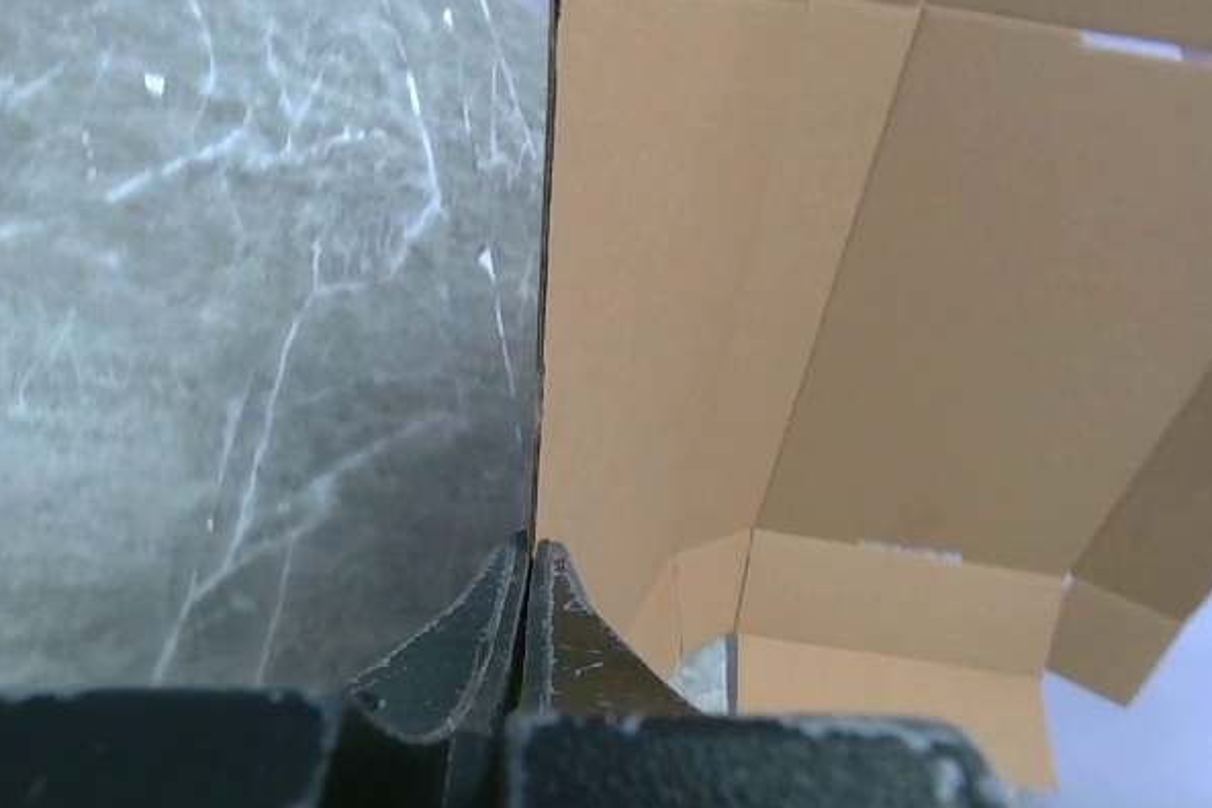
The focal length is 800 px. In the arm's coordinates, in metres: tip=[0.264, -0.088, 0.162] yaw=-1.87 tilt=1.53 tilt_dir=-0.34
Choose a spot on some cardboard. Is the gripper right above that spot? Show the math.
Cardboard: at (836, 332)
Where the gripper would land: (189, 730)
Gap right in the picture ≈ 0.140 m
Gap up in the picture ≈ 0.150 m
Picture right, in the arm's axes = (cos(yaw), sin(yaw)) = (cos(-1.87), sin(-1.87)) = (-0.295, -0.956)
Picture up, in the arm's axes = (-sin(yaw), cos(yaw)) = (0.956, -0.295)
Move = gap right × picture right + gap up × picture up = 0.140 × (-0.295, -0.956) + 0.150 × (0.956, -0.295) = (0.102, -0.178) m
Goal = tip + move = (0.264, -0.088) + (0.102, -0.178) = (0.366, -0.266) m
Distance to move = √(0.102² + (-0.178)²) = 0.205 m
Lined up (within 0.02 m)? 0.205 ≥ 0.02, so no
